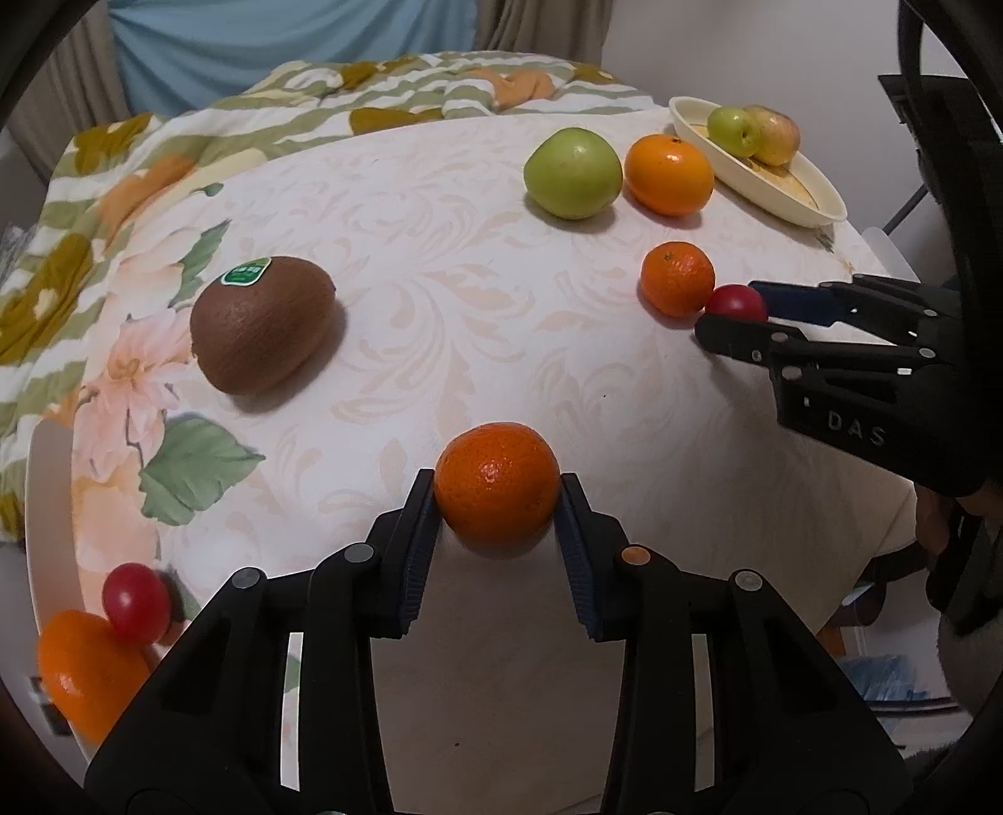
**Question:** Does a 0.6 in opening suffice to grasp the dimpled orange mandarin at pixel [496, 482] across its width?
**Answer:** nope

**Question:** Depth reading at the bowl at pixel [799, 194]? Round it. Use a full sentence.
**Answer:** The depth of the bowl at pixel [799, 194] is 11 in.

**Question:** please estimate depth for the kiwi at pixel [259, 323]
Round it. Use a full sentence.
**Answer:** The camera sees the kiwi at pixel [259, 323] at a depth of 4 in.

**Question:** Which is at a greater distance from the camera, the dimpled orange mandarin at pixel [496, 482] or the green apple at pixel [572, 173]? Use a full sentence.
**Answer:** Ranking the dimpled orange mandarin at pixel [496, 482] and the green apple at pixel [572, 173] by depth, the farther comes out as the green apple.

